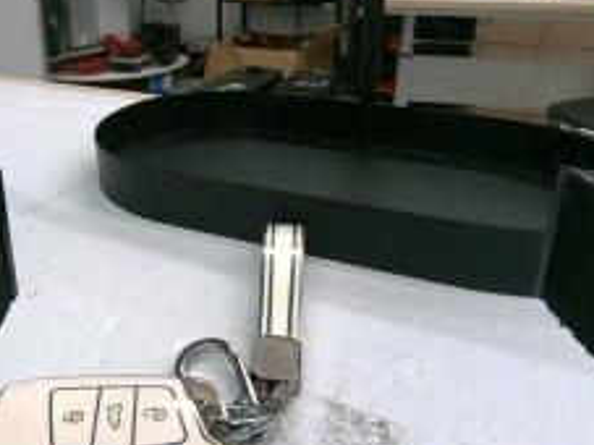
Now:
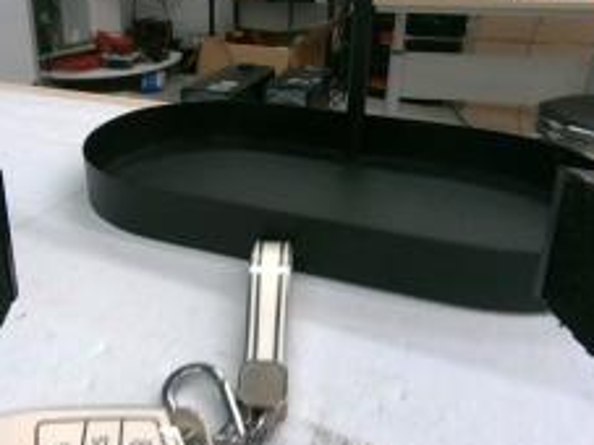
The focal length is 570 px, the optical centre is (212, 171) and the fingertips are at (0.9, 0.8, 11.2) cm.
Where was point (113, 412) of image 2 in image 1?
[127, 381]
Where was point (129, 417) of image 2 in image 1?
[143, 385]
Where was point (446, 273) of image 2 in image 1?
[460, 254]
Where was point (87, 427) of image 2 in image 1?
[101, 394]
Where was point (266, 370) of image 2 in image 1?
[281, 344]
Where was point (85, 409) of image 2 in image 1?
[98, 378]
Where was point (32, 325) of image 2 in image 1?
[44, 303]
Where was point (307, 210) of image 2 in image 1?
[320, 193]
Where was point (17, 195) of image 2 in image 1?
[28, 181]
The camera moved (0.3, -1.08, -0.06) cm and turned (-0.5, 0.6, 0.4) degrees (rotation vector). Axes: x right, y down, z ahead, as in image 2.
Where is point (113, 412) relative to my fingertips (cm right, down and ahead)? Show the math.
In image 1: (127, 381)
Lens distortion: small
Without the rotation = (127, 381) rotated by (0.5, -0.6, -0.4) degrees = (123, 376)
Shift in y = 376 - 412 = -36 px
Pixels from centre = 376 - 171 = 205 px
Depth = (focal length * move down - pixels from centre * move ahead) / shift = (570 * (-1.08) - 205 * (-0.06)) / (-36) = (-615.6 - (-12.3)) / (-36) = -603.3 / (-36) = 16.8 cm
Right of the camera = (x - centre x) * depth / focal length = (113 - 212) * 16.8 / 570 = -2.9 cm
Down from the camera = (y - centre y) * depth / focal length = (412 - 171) * 16.8 / 570 = 7.1 cm
From the fingertips = (right, down, depth) - fingertips = (-2.9, 7.1, 16.8) - (0.9, 0.8, 11.2) = (-3.8, 6.3, 5.6) cm
Would closing now pinch that exact spot? no
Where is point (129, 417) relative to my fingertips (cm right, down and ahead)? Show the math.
In image 1: (143, 385)
Lens distortion: small
Without the rotation = (143, 385) rotated by (0.5, -0.6, -0.4) degrees = (139, 380)
Shift in y = 380 - 417 = -37 px
Pixels from centre = 380 - 171 = 209 px
Depth = (focal length * move down - pixels from centre * move ahead) / shift = (570 * (-1.08) - 209 * (-0.06)) / (-37) = (-615.6 - (-12.54)) / (-37) = -603.06 / (-37) = 16.3 cm
Right of the camera = (x - centre x) * depth / focal length = (129 - 212) * 16.3 / 570 = -2.4 cm
Down from the camera = (y - centre y) * depth / focal length = (417 - 171) * 16.3 / 570 = 7.0 cm
From the fingertips = (right, down, depth) - fingertips = (-2.4, 7.0, 16.3) - (0.9, 0.8, 11.2) = (-3.3, 6.2, 5.1) cm
Would closing now pinch that exact spot? no
